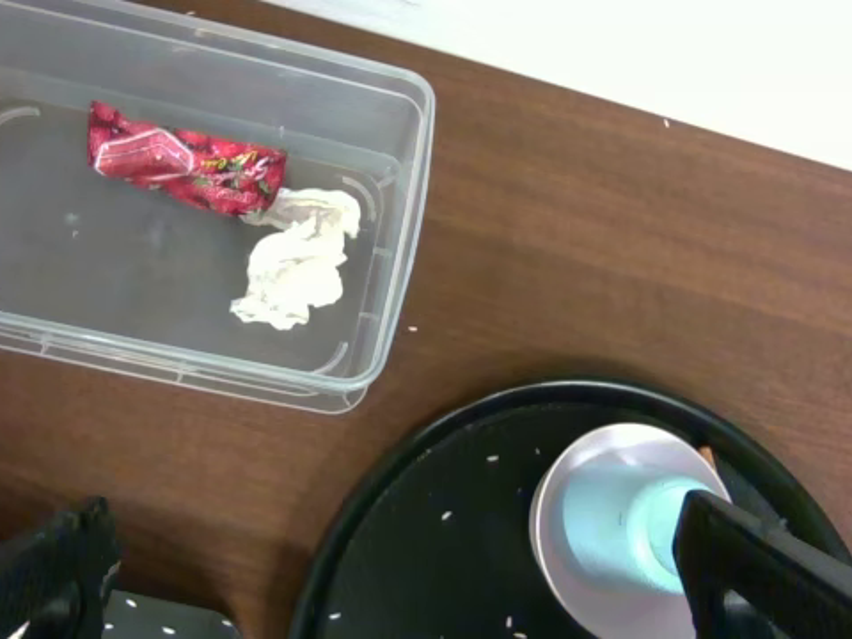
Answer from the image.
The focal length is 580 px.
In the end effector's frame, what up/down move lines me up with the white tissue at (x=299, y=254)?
2.0 inches down
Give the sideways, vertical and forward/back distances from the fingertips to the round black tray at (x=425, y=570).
0.6 inches right, 8.5 inches down, 6.9 inches forward
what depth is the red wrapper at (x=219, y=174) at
15.0 inches
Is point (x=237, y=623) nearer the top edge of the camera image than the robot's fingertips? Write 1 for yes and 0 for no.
0
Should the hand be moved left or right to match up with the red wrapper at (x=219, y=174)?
Left
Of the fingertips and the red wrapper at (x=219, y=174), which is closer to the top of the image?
The red wrapper at (x=219, y=174)
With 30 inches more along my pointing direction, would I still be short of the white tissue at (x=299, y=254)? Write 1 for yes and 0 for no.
0
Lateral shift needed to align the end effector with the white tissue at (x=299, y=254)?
2.5 inches left
